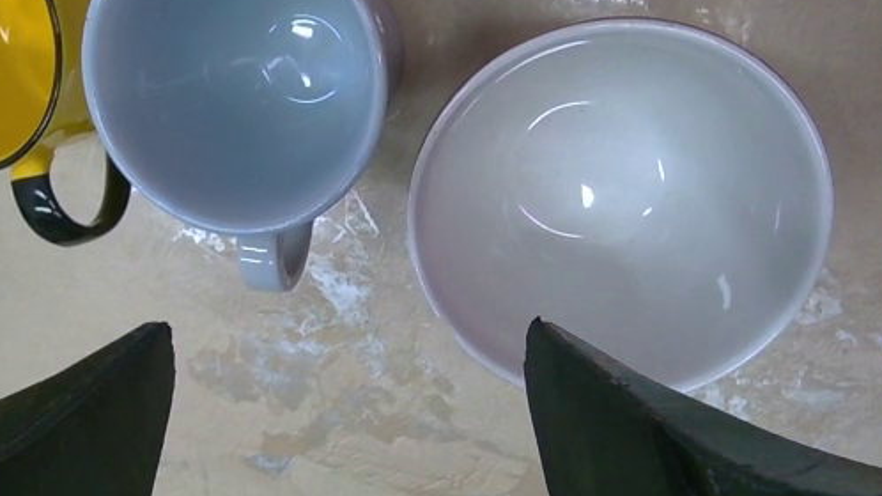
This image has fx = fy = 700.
Query: Would you say the blue-grey mug is to the right of my fingertips? Reply YES or NO.
Result: NO
Query: Compared with the white bowl at column 620, row 185, is the blue-grey mug further right or left in the photo?
Result: left
Query: The white bowl at column 620, row 185 stays where it is. Does the blue-grey mug need to move up or down in the image to get there?
Result: down
